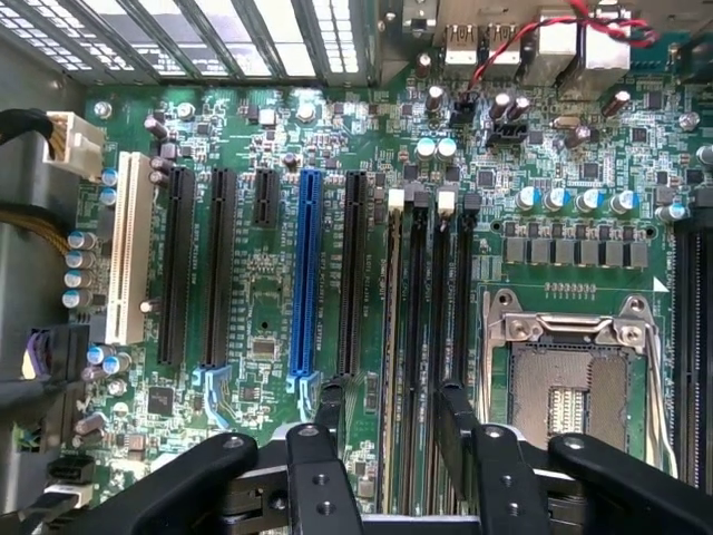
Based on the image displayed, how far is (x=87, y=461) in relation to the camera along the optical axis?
200 mm

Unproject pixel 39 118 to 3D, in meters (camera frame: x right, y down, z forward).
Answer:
(-0.119, -0.058, 0.163)

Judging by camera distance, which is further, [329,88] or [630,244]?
[329,88]

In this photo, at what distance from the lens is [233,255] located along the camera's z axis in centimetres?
20.3

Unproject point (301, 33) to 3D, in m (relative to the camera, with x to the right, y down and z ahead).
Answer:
(-0.020, -0.090, 0.164)

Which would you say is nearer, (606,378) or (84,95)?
(606,378)

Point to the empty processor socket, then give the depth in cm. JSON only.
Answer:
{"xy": [569, 372], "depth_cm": 18.7}

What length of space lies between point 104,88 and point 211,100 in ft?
0.18

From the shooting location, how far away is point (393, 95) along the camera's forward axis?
202 millimetres

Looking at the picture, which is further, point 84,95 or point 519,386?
point 84,95

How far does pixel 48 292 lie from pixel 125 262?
0.04m

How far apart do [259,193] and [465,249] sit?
0.309ft

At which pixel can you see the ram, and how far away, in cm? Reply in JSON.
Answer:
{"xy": [390, 301], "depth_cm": 19.4}

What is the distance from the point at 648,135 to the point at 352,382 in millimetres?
171

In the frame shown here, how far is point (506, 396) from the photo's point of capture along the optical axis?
189mm

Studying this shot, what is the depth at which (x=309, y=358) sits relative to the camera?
0.621ft

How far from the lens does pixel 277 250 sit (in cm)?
20.2

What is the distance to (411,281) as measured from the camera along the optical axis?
0.19m

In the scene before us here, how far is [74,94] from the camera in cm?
21.1
